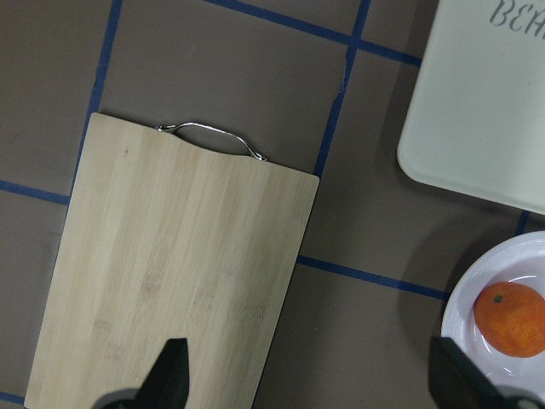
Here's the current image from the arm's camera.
What distance lies between the plate near (515,260) and the tips of the gripper in millimetres? -> The separation between the fingertips and the plate near (515,260) measures 366 millimeters.
In order to align with the orange near (507,308), should the arm translate left or right? -> The lateral correction needed for the orange near (507,308) is to the right.
Along the gripper's pointing direction, would the orange near (507,308) lie beyond a 170 millimeters advance? True or false? -> true
